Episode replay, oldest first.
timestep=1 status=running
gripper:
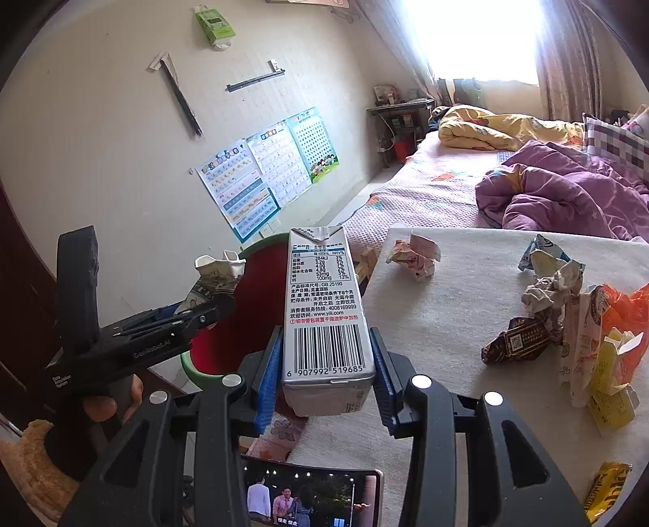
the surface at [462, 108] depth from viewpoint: 53.3 inches
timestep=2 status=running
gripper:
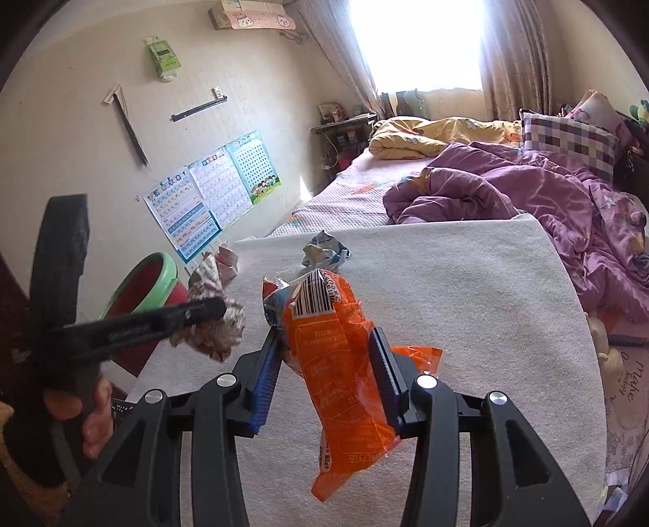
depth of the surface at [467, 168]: 35.7 inches
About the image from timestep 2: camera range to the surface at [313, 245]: 12.2 inches
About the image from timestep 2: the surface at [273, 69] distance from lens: 72.3 inches
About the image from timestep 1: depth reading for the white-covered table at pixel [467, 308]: 9.7 inches
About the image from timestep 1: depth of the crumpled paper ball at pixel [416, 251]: 11.6 inches
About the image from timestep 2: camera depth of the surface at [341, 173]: 63.6 inches
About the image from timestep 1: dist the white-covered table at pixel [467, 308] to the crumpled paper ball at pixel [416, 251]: 3.7 inches
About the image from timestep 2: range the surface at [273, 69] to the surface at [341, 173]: 60.2 inches
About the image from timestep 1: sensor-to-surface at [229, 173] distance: 54.2 inches
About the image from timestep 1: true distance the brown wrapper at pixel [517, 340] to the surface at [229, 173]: 62.4 inches
